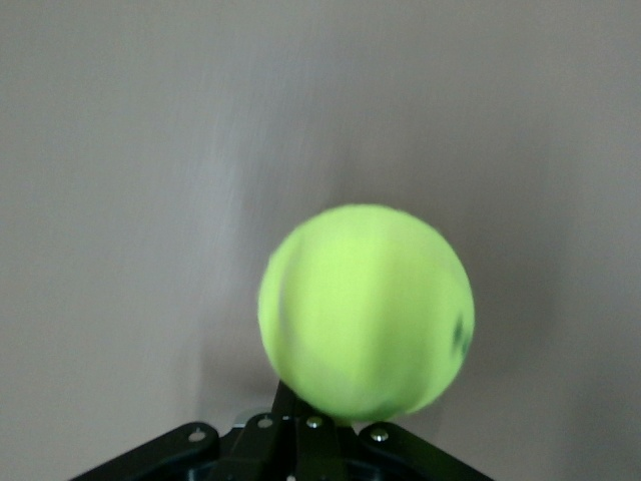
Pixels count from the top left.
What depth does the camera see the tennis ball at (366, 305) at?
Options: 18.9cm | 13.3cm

13.3cm

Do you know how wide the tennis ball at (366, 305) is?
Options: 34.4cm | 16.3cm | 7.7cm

7.7cm

